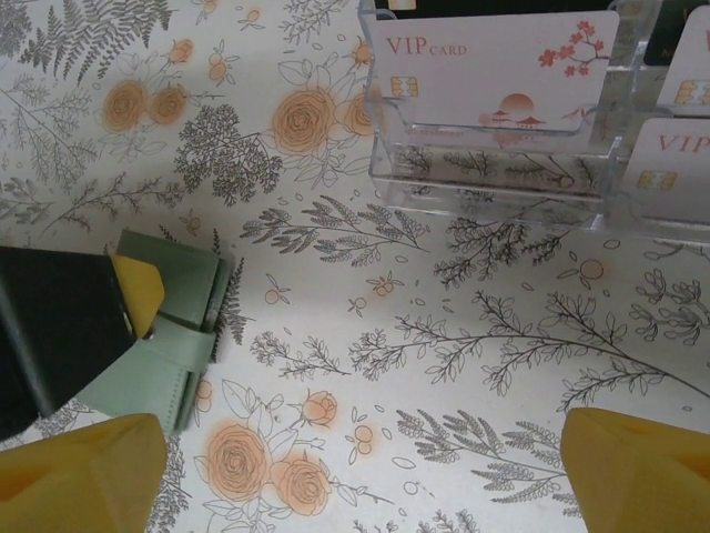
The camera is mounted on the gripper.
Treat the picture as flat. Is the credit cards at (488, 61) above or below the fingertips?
above
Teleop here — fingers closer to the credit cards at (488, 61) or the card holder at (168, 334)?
the credit cards
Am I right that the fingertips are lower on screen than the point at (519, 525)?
no
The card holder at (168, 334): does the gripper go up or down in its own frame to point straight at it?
down
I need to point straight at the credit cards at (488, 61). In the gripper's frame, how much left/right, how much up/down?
right by 1.9 inches / up by 2.9 inches
